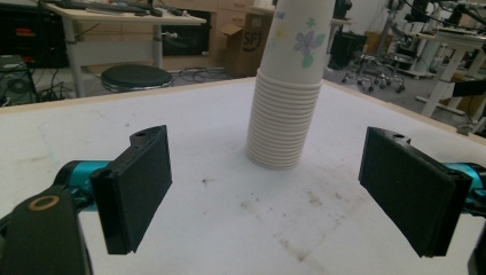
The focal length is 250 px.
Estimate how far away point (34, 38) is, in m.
1.999
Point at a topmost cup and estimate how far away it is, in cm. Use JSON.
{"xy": [292, 64], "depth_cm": 24.0}
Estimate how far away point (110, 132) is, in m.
0.320
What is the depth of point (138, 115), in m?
0.371
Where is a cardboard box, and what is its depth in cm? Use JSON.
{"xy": [247, 37], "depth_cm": 254.9}
